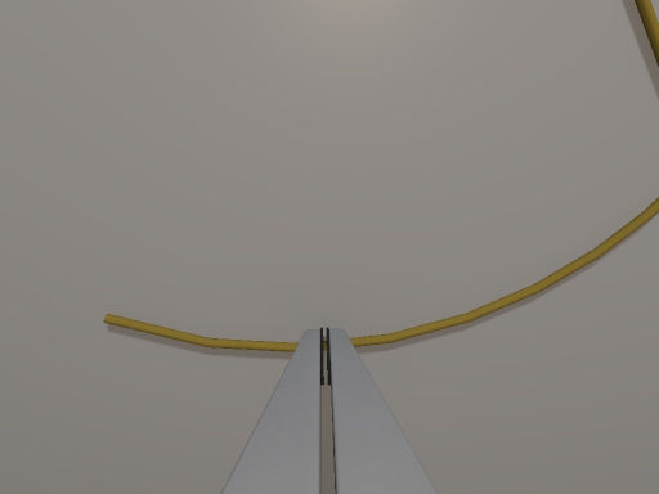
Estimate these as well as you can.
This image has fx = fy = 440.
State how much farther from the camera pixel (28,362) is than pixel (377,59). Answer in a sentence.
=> I'd say 3.0 centimeters.
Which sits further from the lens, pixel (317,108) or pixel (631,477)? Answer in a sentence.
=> I'd go with pixel (631,477).
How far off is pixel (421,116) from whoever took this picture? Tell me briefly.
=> Approximately 13.1 centimeters.
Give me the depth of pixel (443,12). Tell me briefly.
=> Close to 12.2 centimeters.
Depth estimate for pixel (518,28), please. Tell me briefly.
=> About 12.4 centimeters from the camera.
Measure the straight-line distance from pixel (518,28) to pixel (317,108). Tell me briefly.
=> Around 6.1 centimeters.
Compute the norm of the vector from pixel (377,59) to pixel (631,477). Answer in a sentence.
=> I get 19.1 centimeters.
